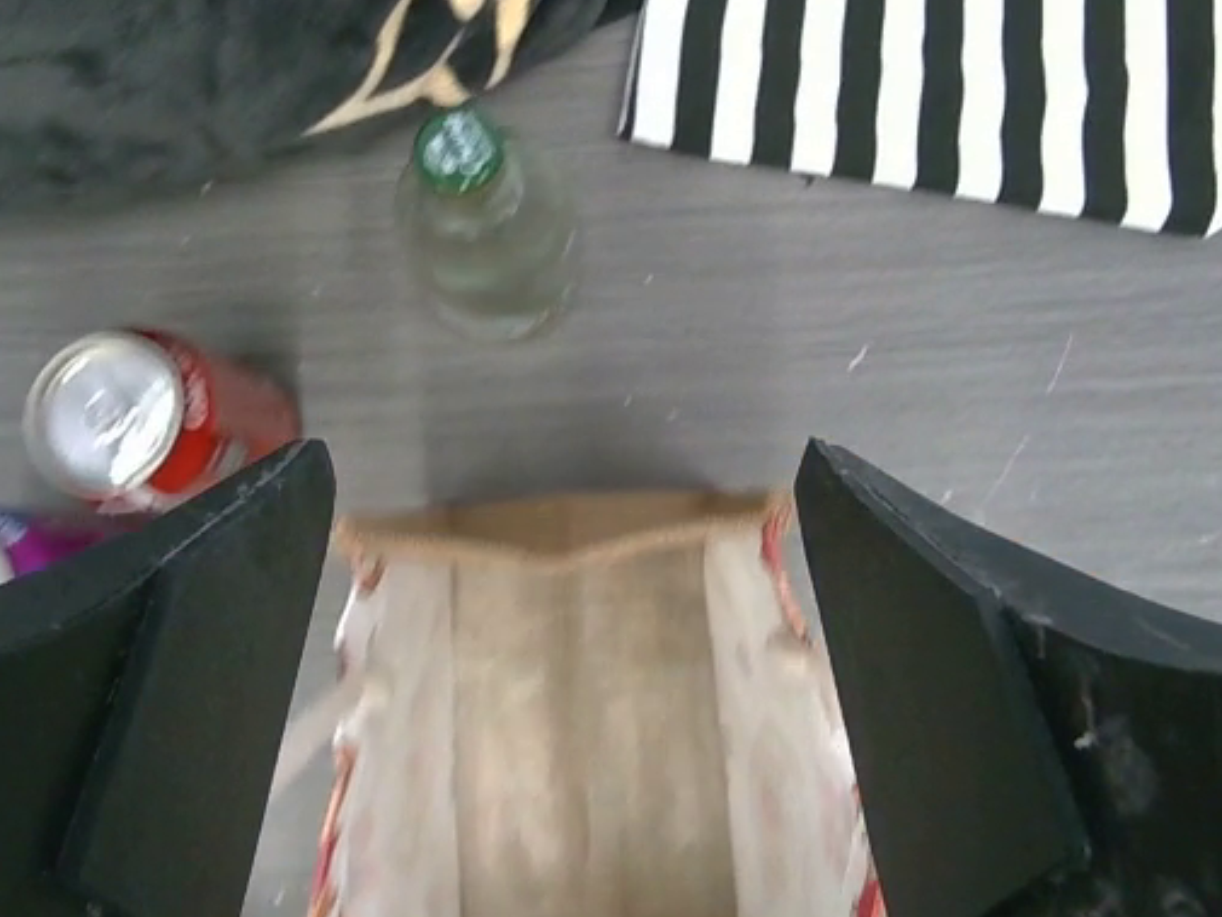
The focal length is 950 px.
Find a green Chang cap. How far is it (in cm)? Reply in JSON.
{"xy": [456, 143], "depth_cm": 27.7}
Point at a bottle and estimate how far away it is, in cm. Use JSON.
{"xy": [487, 218], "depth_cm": 29.9}
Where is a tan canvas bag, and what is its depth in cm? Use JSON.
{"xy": [591, 731], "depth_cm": 40.8}
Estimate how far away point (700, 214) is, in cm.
44.7
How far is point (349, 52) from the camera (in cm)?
33.9
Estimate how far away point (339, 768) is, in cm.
28.8
